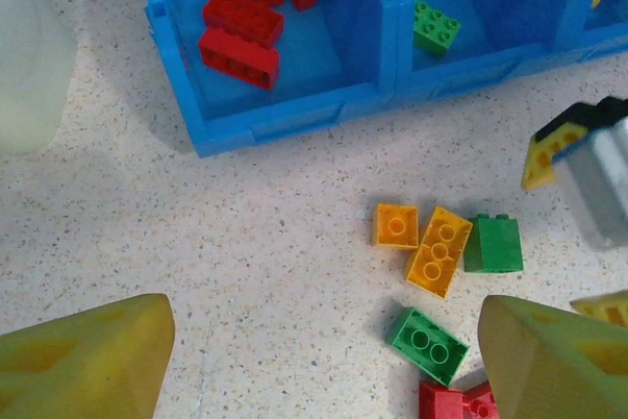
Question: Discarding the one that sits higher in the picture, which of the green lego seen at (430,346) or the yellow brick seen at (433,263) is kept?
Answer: The green lego

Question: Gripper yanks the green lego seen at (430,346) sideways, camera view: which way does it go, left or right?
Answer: Left

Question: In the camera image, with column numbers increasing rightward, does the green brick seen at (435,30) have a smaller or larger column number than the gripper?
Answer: Larger

